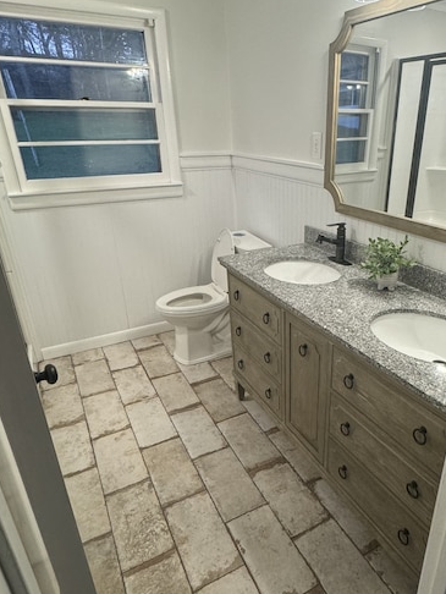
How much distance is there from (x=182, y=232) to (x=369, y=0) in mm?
1903

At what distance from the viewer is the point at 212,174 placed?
3.09 meters

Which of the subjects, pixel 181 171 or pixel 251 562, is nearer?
pixel 251 562

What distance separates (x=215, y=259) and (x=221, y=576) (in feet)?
6.81

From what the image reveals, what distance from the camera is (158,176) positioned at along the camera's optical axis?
300 centimetres

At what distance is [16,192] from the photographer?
8.86 feet

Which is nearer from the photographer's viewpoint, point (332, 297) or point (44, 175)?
point (332, 297)

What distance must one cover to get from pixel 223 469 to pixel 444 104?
6.01 ft

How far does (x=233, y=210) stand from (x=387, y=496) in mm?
2409

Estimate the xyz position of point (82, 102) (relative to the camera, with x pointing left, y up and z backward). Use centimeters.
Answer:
(84, 121, -276)

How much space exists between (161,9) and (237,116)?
2.41ft

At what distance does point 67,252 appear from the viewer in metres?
2.89

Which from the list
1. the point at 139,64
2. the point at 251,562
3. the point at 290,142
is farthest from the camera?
the point at 139,64

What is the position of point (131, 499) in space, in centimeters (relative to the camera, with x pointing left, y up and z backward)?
(38, -90, -187)

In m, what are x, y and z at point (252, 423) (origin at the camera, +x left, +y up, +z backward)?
(-0.18, -0.70, -2.23)

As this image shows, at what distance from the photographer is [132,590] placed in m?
1.49

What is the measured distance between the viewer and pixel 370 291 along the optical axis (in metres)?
1.65

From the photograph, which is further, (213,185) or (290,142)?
(213,185)

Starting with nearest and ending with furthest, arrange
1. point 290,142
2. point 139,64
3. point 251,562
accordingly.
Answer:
point 251,562 < point 290,142 < point 139,64

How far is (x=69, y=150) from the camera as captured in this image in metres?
2.83

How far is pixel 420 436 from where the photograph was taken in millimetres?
1079

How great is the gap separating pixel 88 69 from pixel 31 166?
702 millimetres

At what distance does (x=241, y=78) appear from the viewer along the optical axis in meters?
2.74
